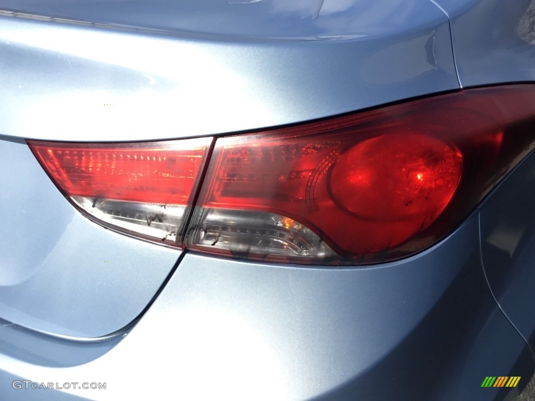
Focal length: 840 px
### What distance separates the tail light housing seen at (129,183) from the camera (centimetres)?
102.0 centimetres

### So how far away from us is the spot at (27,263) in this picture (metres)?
1.098 metres

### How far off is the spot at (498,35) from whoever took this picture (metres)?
1.039 metres

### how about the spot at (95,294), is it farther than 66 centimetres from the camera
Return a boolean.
true

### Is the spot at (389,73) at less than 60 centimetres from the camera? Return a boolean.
false

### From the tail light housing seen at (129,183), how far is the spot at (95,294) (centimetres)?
15.3 centimetres

